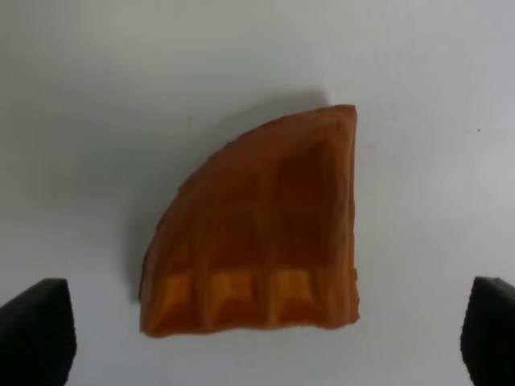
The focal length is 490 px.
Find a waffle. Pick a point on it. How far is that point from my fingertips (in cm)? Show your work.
Where the fingertips would meet: pixel (269, 315), depth ≈ 12.0 cm
Waffle: pixel (257, 233), depth ≈ 16.4 cm
Ahead = object depth - fingertip depth = 16.4 - 12.0 = 4.4 cm
Right of the fingertips ≈ -0.3 cm
Down from the fingertips ≈ -1.6 cm
Distance = √(ahead² + right² + down²) = √(4.4² + (-0.3)² + (-1.6)²) = 4.7 cm
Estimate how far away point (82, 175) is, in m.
0.193
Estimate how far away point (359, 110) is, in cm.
18.3
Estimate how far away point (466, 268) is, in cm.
19.6
